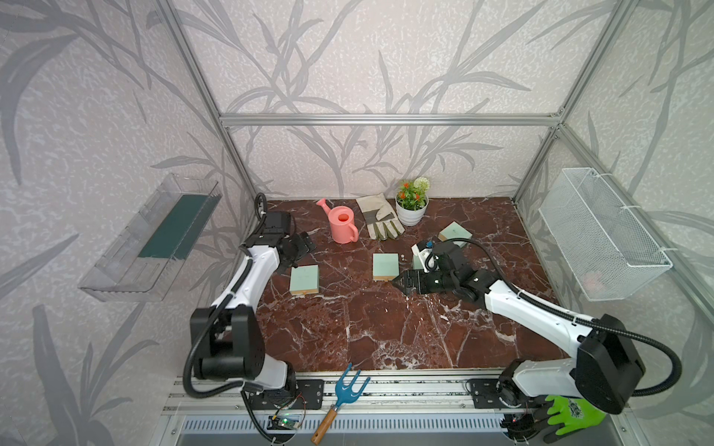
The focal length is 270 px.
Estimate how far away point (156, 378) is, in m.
0.716
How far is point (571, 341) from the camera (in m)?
0.443
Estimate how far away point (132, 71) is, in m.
0.644
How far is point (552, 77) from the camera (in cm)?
87.5
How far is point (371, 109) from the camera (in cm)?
95.7
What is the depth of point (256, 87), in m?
0.894
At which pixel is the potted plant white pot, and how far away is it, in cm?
(411, 199), 102.3 cm
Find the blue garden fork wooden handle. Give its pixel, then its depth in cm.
(344, 394), 75.6 cm
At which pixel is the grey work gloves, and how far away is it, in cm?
(382, 222), 113.9 cm
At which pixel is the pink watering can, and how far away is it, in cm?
(343, 230), 102.6 cm
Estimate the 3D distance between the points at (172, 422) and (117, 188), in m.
0.609
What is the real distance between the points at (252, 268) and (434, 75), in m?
0.782
